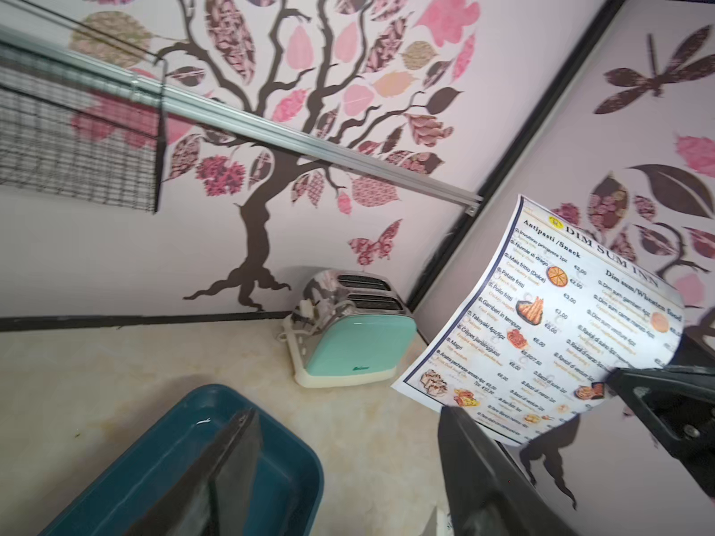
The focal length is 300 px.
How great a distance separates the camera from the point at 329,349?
60.2cm

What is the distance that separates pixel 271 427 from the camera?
492mm

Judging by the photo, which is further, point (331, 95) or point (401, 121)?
point (401, 121)

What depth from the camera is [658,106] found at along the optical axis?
641mm

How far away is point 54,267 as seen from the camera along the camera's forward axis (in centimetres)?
47.8

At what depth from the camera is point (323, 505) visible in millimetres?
503

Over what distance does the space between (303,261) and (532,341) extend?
0.61m

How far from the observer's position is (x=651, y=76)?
0.65 meters

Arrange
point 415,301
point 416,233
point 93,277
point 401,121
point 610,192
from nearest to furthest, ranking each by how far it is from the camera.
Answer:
1. point 93,277
2. point 401,121
3. point 610,192
4. point 416,233
5. point 415,301

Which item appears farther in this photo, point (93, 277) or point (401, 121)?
point (401, 121)

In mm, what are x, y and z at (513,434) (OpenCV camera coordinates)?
(136, 137, 273)

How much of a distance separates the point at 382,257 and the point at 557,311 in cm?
71.5

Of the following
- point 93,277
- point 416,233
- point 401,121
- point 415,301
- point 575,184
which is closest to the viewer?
point 93,277

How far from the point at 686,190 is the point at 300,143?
2.486ft

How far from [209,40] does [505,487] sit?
0.54 m

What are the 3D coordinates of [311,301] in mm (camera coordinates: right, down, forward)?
(-101, 68, 653)

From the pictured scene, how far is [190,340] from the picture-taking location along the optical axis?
23.92 inches

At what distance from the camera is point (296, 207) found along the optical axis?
660 millimetres

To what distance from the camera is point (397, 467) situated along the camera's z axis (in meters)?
0.61

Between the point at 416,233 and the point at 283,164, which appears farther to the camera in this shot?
the point at 416,233

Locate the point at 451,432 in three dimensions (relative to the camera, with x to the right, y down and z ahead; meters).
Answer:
(0.026, 0.043, 0.086)

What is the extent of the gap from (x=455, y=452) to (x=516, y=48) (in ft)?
2.73

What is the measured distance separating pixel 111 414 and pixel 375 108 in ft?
2.21
